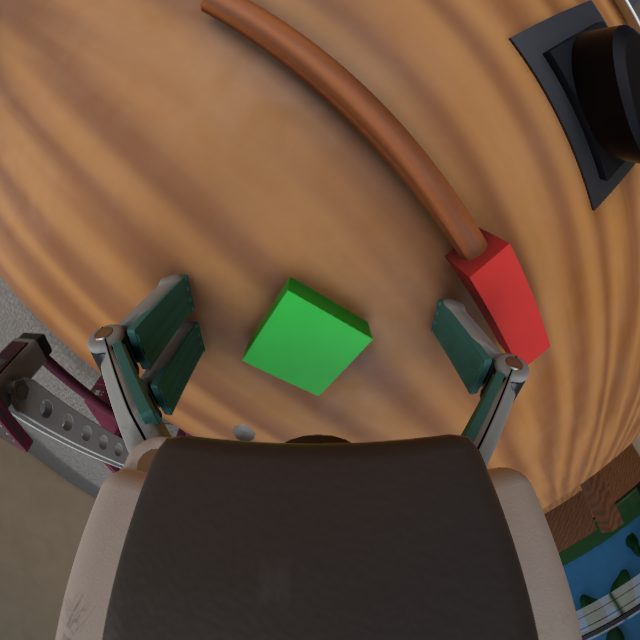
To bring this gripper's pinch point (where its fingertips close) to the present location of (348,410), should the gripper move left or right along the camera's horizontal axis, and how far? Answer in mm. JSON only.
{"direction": "right", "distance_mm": 20}

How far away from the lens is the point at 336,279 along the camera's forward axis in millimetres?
124

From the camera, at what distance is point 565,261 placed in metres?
0.116

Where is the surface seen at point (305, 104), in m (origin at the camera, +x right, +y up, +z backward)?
(-0.005, 0.081, -0.084)

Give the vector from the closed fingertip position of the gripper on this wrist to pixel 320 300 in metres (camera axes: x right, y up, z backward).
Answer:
(0.002, 0.006, 0.010)

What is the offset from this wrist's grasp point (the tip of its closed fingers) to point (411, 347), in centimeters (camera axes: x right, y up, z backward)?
(5.1, -1.7, -1.3)

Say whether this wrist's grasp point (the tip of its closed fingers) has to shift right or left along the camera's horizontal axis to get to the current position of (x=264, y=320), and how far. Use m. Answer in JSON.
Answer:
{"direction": "left", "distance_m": 0.023}

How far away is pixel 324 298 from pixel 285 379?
1.77 inches

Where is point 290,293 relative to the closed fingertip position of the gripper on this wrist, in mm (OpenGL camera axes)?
(-10, 8, 21)

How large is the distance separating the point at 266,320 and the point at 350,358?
43 millimetres

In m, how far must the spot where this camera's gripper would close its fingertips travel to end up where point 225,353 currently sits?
0.055

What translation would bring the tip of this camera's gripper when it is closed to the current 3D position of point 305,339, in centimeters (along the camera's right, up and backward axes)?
(-0.4, -1.1, 0.9)

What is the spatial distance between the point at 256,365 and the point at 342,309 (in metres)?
0.049

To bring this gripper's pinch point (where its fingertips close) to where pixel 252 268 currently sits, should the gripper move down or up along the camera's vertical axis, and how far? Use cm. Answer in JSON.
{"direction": "up", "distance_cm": 2.0}

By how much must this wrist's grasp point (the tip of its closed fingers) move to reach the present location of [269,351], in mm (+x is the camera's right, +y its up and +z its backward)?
(-21, -17, 5)

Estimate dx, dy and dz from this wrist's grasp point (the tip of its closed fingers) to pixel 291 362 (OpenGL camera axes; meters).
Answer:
(-0.011, -0.023, 0.002)

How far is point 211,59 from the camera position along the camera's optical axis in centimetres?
7.0

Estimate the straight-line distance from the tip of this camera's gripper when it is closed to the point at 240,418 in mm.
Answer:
96

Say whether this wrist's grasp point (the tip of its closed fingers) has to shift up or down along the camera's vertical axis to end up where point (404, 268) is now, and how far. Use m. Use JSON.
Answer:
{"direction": "up", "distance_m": 0.021}

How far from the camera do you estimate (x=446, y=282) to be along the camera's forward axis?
125mm
